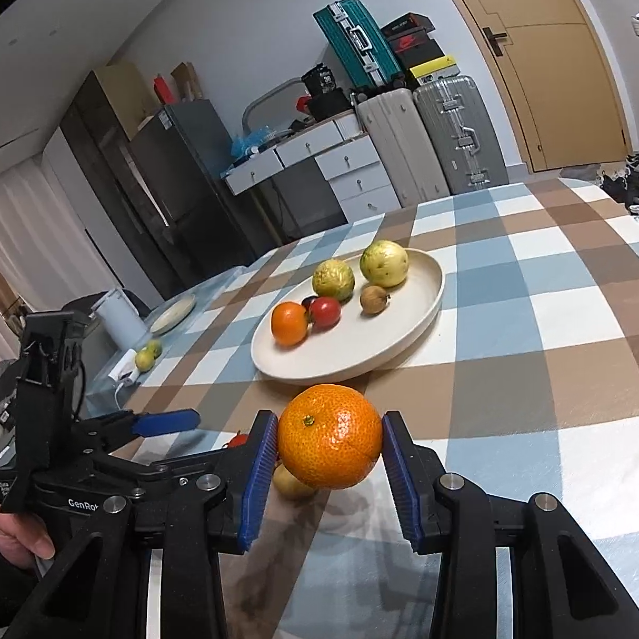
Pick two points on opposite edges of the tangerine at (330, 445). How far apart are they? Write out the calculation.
Actual size ≈ 4.0 cm
Edge pixels: (330, 384), (330, 490)
Size in the image = 490 − 384 = 106 px
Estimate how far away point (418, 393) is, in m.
0.21
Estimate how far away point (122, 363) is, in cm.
83.2
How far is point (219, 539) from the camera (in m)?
0.06
